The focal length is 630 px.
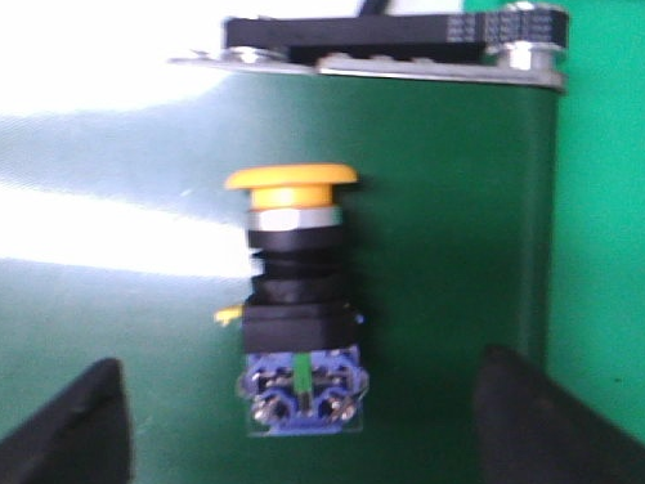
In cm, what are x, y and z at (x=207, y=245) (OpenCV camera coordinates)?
(-3.7, 0.1, 20.4)

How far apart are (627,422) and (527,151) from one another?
0.136 metres

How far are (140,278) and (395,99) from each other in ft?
0.330

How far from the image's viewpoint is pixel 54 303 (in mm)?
202

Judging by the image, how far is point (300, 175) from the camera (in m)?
0.174

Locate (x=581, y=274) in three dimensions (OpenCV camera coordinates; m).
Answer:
(0.108, 0.014, 0.273)

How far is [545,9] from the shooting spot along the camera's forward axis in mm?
205

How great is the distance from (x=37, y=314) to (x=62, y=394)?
11.8cm

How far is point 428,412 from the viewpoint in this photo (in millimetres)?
204

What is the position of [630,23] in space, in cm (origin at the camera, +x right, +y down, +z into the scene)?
(13.1, -9.3, 27.6)

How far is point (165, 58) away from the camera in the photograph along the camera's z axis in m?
0.205

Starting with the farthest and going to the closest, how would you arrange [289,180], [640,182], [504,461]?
[640,182]
[289,180]
[504,461]

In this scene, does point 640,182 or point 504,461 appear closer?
point 504,461

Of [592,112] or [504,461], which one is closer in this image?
[504,461]

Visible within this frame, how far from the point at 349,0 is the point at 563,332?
167 millimetres

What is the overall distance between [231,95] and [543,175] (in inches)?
4.09

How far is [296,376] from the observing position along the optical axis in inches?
6.61

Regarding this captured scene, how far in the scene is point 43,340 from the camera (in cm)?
20.2

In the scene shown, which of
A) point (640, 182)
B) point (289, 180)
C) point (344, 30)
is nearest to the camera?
point (289, 180)

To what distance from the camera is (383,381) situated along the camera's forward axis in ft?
0.670

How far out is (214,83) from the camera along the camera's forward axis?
0.204 meters

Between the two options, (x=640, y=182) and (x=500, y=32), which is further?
(x=640, y=182)

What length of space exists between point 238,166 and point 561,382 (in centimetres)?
16.5
